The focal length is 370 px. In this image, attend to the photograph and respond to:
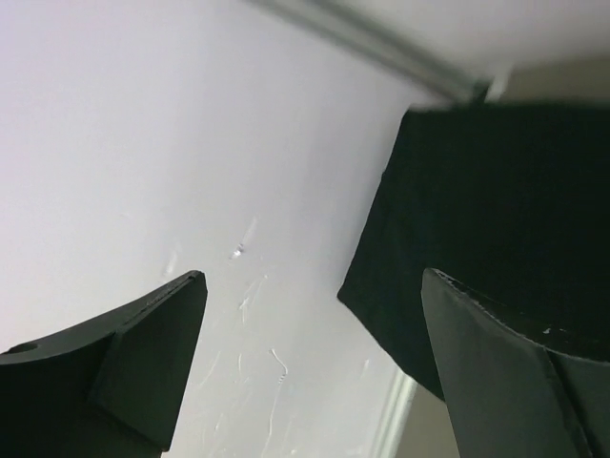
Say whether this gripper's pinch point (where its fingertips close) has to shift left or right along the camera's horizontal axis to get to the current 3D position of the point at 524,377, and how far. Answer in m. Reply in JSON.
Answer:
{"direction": "right", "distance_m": 0.043}

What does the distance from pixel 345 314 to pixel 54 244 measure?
0.29 metres

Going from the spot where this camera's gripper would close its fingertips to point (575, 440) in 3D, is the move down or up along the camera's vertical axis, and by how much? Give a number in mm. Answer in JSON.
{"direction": "down", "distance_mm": 18}

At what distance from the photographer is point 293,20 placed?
1.021 feet

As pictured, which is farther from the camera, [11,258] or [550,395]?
[11,258]

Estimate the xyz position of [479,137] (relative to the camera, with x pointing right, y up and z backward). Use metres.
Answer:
(0.140, 0.075, -0.304)

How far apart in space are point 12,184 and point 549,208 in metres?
0.36

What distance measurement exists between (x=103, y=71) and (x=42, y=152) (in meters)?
0.07

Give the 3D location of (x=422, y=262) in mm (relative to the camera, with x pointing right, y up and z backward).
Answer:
(99, -29, -326)

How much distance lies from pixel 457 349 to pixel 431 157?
26.8 centimetres

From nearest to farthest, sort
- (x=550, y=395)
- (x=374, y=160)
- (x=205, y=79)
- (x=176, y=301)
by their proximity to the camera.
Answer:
(x=550, y=395) < (x=176, y=301) < (x=205, y=79) < (x=374, y=160)

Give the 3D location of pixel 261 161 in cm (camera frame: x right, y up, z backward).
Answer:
(-4.3, 6.1, -33.5)

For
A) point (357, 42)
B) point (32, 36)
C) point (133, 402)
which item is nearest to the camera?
point (133, 402)

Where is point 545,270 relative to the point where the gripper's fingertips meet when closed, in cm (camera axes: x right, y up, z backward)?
(15.2, -0.7, -9.0)

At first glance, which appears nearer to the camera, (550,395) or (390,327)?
(550,395)

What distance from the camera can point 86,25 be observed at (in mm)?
251

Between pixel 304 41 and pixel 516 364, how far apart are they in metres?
0.32

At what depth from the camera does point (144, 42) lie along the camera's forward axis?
0.27 meters

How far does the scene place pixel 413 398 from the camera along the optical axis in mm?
397

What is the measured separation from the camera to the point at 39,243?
268 mm

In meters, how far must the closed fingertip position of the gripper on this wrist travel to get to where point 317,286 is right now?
0.25

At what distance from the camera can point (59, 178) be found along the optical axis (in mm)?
264

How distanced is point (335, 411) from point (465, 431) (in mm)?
375

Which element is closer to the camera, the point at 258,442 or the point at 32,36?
the point at 32,36

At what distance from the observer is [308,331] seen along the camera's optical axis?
0.40 meters

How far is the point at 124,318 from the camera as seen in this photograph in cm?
9.4

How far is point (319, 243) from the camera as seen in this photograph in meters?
0.39
